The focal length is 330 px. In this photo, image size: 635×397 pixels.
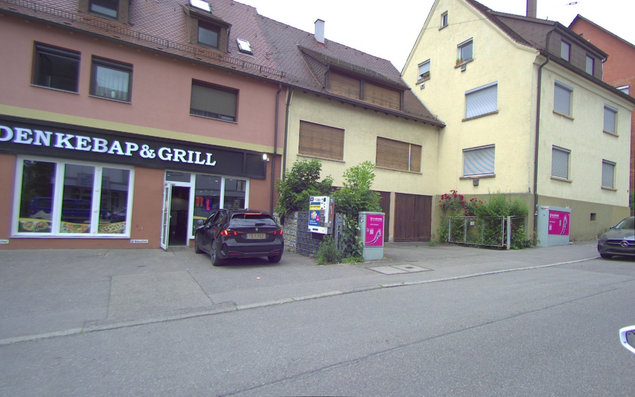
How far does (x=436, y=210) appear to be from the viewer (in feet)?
58.9

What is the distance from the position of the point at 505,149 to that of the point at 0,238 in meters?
18.7

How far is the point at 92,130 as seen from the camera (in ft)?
33.9

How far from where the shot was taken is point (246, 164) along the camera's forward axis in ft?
42.2

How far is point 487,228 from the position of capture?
556 inches

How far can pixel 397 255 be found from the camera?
414 inches

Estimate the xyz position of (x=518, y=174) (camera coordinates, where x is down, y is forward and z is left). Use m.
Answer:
(-1.12, 14.26, -8.69)

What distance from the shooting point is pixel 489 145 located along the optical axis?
15.6 m

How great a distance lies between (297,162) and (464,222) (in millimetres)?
9155

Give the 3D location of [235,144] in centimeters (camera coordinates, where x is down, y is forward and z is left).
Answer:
(-209, 1249, 324)

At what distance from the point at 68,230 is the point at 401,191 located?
1398 centimetres

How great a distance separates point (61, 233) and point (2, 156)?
2533 millimetres

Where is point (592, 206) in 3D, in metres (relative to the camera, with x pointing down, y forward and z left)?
(0.26, 17.03, -14.25)

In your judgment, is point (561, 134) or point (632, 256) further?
point (561, 134)

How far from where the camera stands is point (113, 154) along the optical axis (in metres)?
10.7

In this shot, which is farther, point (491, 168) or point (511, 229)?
point (491, 168)

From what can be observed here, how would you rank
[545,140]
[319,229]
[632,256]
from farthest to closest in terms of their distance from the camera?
[545,140] → [632,256] → [319,229]

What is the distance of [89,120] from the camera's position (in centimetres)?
1022

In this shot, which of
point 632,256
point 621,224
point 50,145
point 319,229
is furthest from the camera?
point 621,224

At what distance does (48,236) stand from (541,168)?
19.0 metres

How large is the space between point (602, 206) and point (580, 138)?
4.08 meters

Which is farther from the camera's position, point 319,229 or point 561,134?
point 561,134

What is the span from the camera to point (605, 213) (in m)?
17.8
